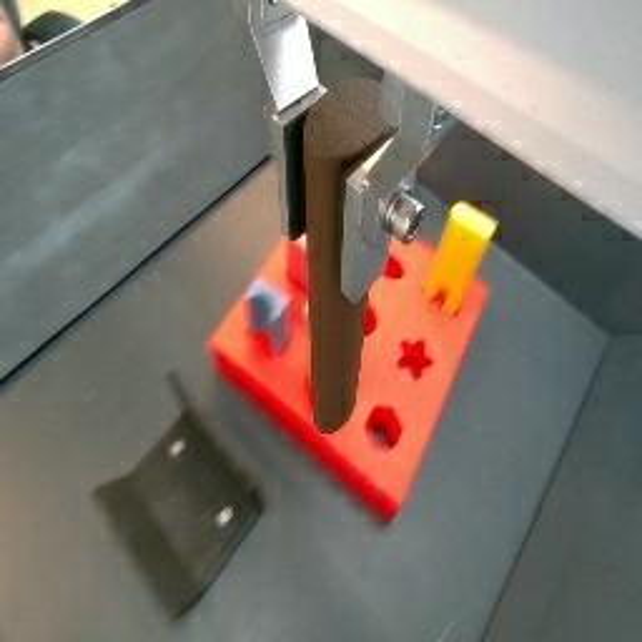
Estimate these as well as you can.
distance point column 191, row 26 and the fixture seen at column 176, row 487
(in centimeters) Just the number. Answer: 45.7
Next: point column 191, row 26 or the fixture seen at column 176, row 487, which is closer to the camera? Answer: fixture seen at column 176, row 487
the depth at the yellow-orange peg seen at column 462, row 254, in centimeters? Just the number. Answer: 38.6
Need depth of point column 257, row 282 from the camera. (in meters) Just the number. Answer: 0.388
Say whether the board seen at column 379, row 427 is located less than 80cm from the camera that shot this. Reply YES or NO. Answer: YES
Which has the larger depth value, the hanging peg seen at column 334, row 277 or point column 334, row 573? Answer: point column 334, row 573
